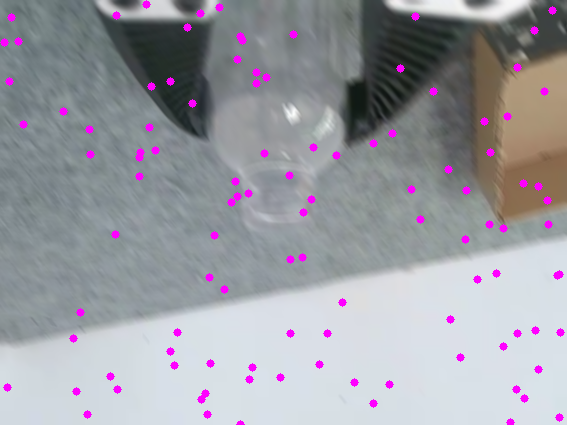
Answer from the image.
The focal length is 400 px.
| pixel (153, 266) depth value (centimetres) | 43.0 |
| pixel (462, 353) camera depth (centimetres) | 41.3 |
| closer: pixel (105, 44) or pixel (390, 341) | pixel (105, 44) |
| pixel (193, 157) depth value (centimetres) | 31.3 |
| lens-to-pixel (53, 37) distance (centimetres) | 23.2 |
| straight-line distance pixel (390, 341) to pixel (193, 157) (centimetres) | 29.3 |
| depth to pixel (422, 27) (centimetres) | 8.1 |
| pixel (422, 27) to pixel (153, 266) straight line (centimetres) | 39.6 |
